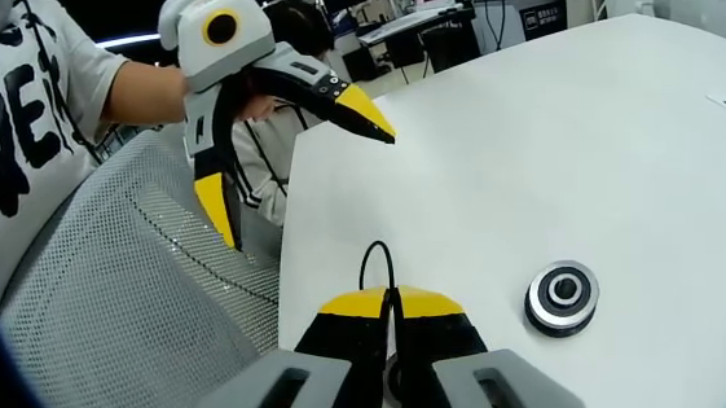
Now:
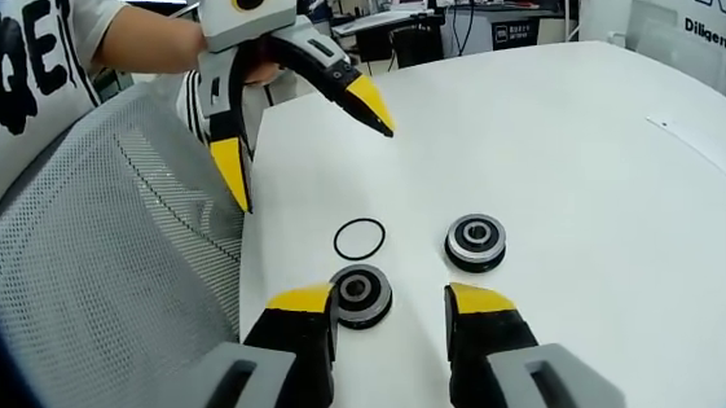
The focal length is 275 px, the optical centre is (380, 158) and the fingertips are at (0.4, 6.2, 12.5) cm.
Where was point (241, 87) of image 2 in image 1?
[230, 121]
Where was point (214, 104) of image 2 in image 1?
[199, 143]
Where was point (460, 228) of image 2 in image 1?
[544, 283]
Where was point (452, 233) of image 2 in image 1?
[534, 289]
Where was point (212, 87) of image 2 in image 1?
[198, 127]
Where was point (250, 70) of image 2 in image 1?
[244, 103]
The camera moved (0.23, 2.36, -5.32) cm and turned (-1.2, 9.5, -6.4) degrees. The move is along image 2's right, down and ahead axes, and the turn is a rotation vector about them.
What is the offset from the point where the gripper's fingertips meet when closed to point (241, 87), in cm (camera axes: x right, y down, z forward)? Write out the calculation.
Match in image 1: (230, 121)
Lens distortion: too large to triangulate
Depth by eye ≈ 18.8 cm
Right of the camera ≈ -10.8 cm
Down from the camera ≈ -5.5 cm
From the fingertips = (right, down, depth) - fingertips = (-10.8, -5.5, 18.8) - (0.4, 6.2, 12.5) = (-11.2, -11.7, 6.3) cm
Between the fingers? no
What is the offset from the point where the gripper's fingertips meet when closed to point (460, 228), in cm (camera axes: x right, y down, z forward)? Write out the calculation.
Match in image 1: (544, 283)
Lens distortion: too large to triangulate
Depth by eye ≈ 18.6 cm
Right of the camera ≈ 5.6 cm
Down from the camera ≈ 5.0 cm
From the fingertips = (right, down, depth) - fingertips = (5.6, 5.0, 18.6) - (0.4, 6.2, 12.5) = (5.2, -1.2, 6.1) cm
Between the fingers? no
